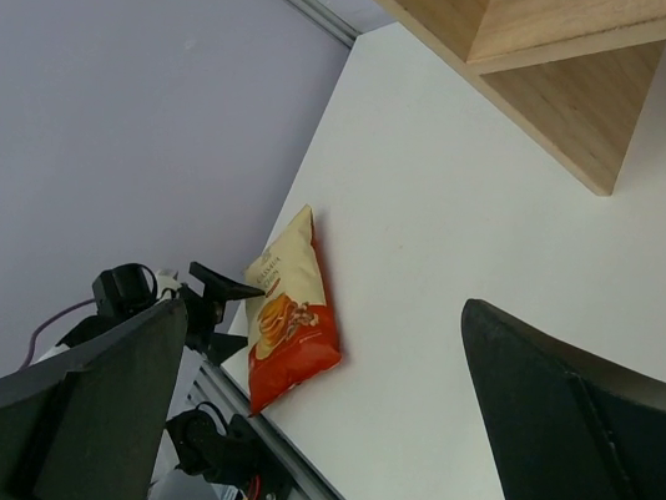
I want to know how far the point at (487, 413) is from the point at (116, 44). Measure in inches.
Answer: 34.2
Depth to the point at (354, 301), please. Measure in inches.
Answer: 26.4
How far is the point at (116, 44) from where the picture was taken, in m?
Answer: 0.795
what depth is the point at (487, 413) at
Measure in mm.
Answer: 127
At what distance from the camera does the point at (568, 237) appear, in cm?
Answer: 46.0
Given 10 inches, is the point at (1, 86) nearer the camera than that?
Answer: No
